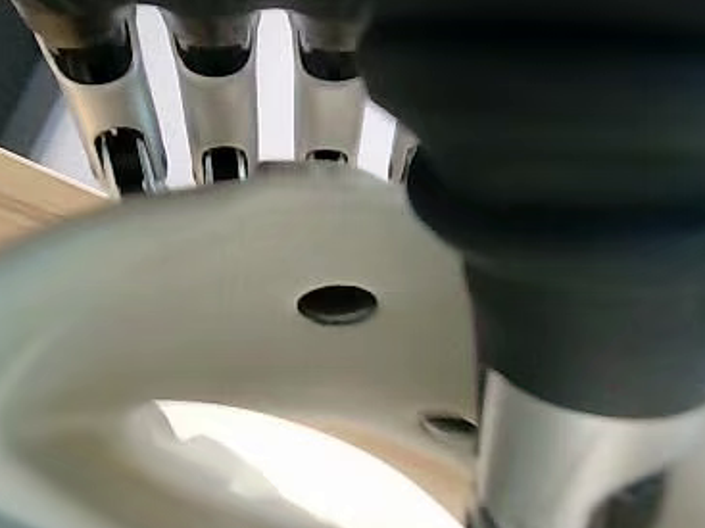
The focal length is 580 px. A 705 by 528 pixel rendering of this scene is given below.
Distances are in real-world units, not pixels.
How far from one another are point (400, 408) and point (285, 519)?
4.7 cm

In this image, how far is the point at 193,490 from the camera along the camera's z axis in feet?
0.446

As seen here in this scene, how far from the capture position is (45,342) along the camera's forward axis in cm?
12.9

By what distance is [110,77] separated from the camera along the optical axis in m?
0.126

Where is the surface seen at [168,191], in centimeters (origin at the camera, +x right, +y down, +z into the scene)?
(-4.1, -1.6, 12.6)

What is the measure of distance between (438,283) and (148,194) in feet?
0.239

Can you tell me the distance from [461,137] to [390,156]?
11.7 centimetres

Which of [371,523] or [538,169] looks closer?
[538,169]

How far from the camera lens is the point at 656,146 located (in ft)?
0.154

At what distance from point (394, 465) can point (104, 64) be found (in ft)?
0.350

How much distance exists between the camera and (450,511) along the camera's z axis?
0.374 ft

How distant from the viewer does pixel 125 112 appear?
13.0 cm

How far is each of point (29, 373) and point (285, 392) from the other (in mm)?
59

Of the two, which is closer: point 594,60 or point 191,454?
point 594,60

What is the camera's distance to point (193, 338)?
0.123 m

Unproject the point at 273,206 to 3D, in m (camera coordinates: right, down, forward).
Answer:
(-0.014, -0.010, 0.099)

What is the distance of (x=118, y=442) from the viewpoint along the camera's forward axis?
5.36 inches

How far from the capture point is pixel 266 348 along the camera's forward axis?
0.118 meters

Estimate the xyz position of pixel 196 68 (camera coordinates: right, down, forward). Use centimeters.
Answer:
(-3.7, -4.6, 13.7)

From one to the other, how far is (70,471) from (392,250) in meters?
0.103

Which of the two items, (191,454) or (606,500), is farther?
(191,454)
